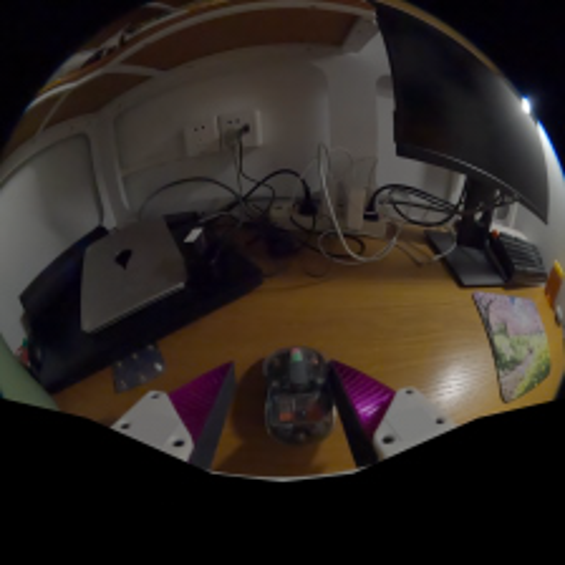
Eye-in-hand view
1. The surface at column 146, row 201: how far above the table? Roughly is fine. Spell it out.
Sixty-seven millimetres
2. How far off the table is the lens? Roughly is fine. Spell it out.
One hundred ninety-eight millimetres
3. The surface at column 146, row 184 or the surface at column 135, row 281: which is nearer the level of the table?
The surface at column 135, row 281
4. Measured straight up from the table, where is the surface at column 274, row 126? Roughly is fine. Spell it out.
Two hundred ten millimetres
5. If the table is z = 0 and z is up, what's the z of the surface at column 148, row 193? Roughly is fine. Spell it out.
Ninety-one millimetres
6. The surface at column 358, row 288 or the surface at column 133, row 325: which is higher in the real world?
The surface at column 133, row 325
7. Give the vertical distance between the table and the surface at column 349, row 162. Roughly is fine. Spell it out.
One hundred thirty-two millimetres
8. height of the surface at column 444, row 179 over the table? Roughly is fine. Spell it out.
One hundred twenty-six millimetres
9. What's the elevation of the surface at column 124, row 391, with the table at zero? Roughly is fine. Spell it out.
Zero millimetres
